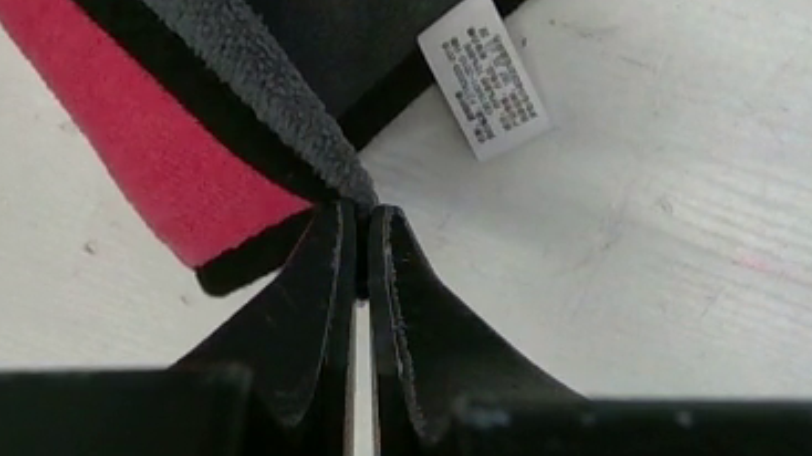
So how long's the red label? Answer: can't see any red label
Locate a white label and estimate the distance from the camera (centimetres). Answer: (487, 83), 21.7 cm
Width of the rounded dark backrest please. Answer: not in frame
